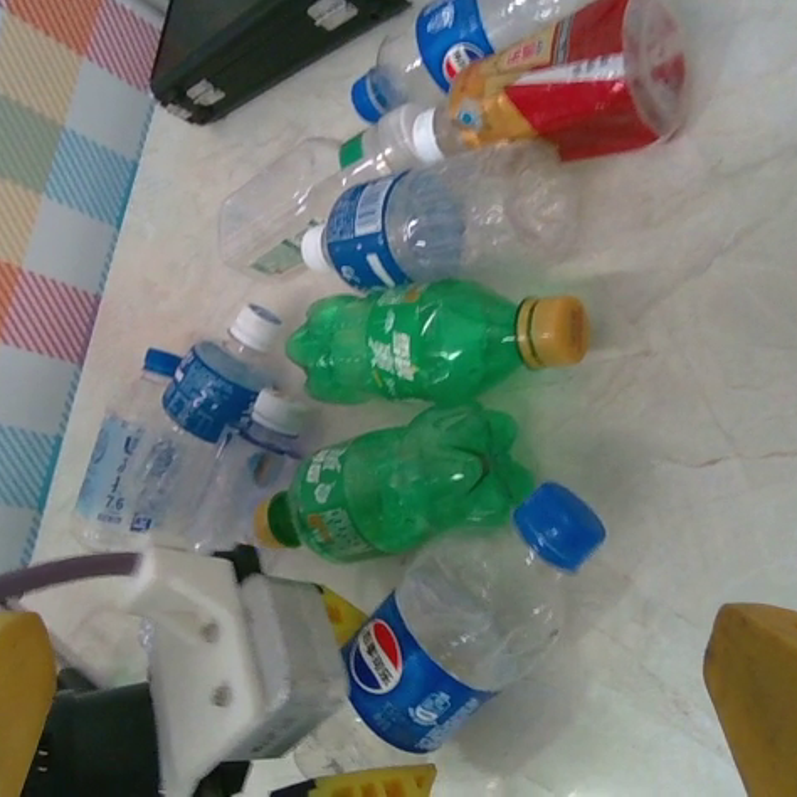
### If the white cap at <258, 327>'s image x-coordinate (increasing rightward) were mistakenly reported using the blue cap at <555, 520>'s, would the value be too large or too small?
too large

### If the blue cap at <555, 520> stays put and the white cap at <258, 327> is nudged sideways toward it, is the white cap at <258, 327> nudged right or left?
right

### A shout from the camera bounces off each object. Which of the blue cap at <555, 520> or the white cap at <258, 327> sends its echo back quicker?
the blue cap

